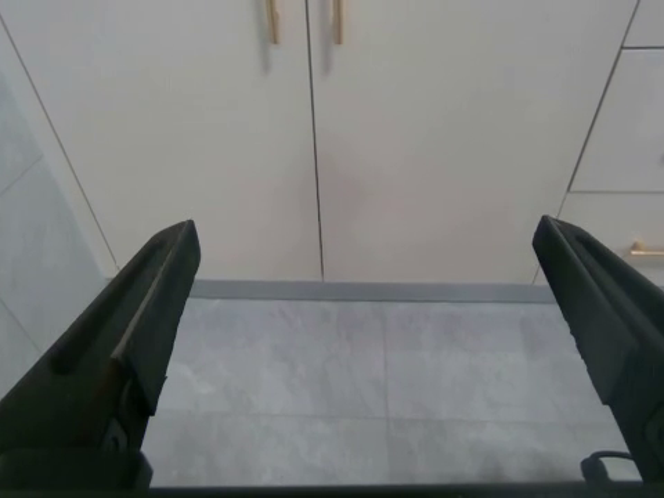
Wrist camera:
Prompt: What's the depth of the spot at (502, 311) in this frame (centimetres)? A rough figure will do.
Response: Maybe 98 centimetres.

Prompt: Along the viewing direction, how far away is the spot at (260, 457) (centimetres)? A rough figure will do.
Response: The depth is 79 centimetres.

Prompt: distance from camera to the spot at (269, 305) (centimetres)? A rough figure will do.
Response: I'd estimate 101 centimetres.

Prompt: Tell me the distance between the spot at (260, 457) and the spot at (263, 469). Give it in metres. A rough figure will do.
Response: Straight line: 0.02 metres.

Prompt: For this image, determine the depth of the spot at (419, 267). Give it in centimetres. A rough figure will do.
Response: The depth is 89 centimetres.

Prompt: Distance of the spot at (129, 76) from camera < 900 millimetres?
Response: Yes

